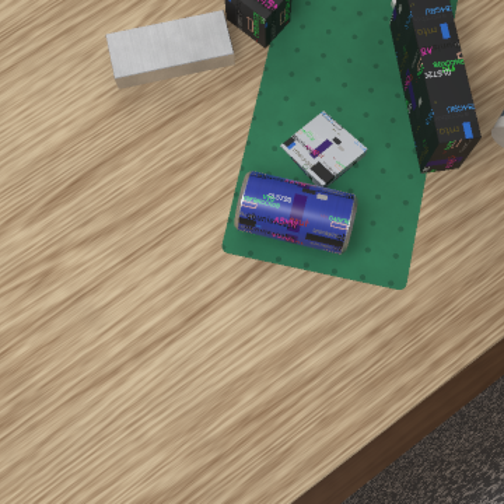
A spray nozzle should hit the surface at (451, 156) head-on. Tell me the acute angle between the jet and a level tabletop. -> 0°.
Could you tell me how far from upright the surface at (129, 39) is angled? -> 90°.
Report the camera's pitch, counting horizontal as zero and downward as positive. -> 77°.
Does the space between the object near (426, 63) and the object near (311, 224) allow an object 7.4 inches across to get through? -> No.
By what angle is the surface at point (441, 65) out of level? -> 0°.
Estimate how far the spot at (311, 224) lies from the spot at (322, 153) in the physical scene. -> 4.3 inches.
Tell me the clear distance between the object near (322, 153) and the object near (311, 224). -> 0.3 inches.
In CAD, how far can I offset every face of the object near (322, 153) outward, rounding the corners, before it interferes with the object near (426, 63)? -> 2.3 inches.
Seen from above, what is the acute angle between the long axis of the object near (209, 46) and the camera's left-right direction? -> 13°.
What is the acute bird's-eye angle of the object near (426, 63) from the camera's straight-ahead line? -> 5°.
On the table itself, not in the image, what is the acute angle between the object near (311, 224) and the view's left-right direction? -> 14°.
